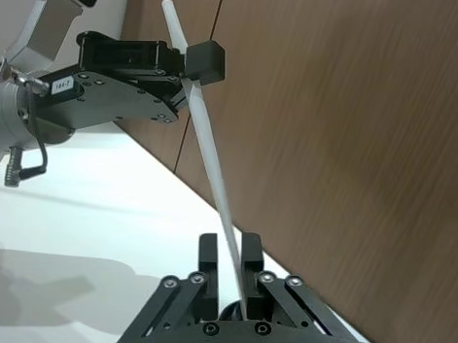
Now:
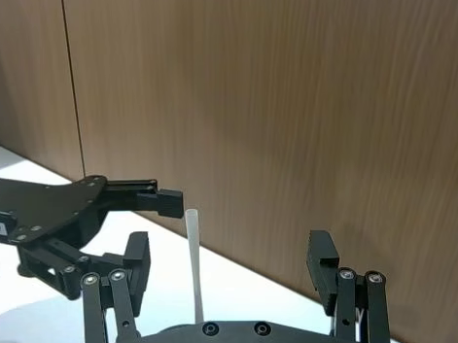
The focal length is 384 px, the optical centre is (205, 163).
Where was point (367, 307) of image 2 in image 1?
on the gripper
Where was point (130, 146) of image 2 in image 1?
[235, 144]
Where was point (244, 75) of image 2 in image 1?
[377, 109]
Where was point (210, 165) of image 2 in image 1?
[309, 183]
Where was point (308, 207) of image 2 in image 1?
[398, 249]
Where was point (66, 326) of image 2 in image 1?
[140, 275]
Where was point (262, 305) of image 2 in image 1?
hidden
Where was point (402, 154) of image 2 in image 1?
out of view
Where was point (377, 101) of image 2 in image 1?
out of view
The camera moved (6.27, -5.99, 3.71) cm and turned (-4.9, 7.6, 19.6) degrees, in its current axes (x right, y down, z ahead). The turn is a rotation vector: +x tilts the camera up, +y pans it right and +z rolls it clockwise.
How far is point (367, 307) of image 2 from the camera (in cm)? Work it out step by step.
In image 1: it moves with the camera, so can't triangulate
Depth by eye ≈ 14.2 cm
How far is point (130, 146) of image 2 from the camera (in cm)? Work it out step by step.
In image 1: (235, 144)
Lens distortion: small
With the camera's turn undone = (235, 144) rotated by (4.9, -7.6, -19.6) degrees = (171, 111)
Shift in x = 171 - 130 = 41 px
Pixels from centre = 171 - 205 = -34 px
Depth = (focal length * move right - pixels from centre * move ahead) / shift = (384 * 6.27 - (-34) * 3.71) / 41 = (2407.68 - (-126.14)) / 41 = 2533.82 / 41 = 61.8 cm
